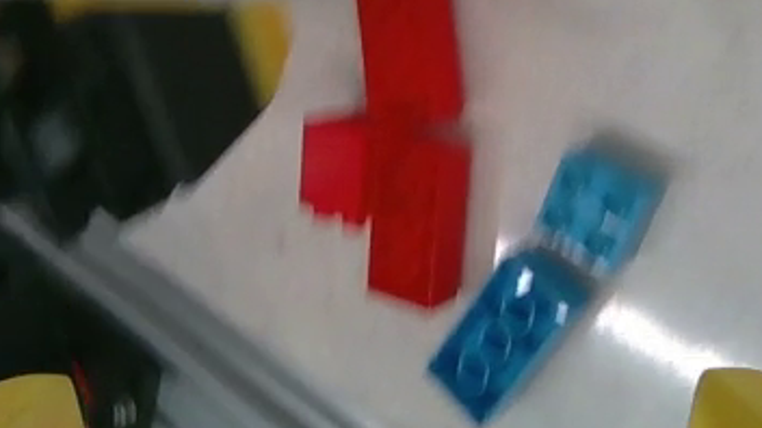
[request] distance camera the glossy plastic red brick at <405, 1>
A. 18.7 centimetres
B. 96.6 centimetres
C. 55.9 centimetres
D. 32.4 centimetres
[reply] D.
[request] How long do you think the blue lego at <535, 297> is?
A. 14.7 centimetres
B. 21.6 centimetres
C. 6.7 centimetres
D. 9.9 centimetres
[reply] C.
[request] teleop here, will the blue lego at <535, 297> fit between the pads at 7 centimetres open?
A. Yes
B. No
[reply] A.
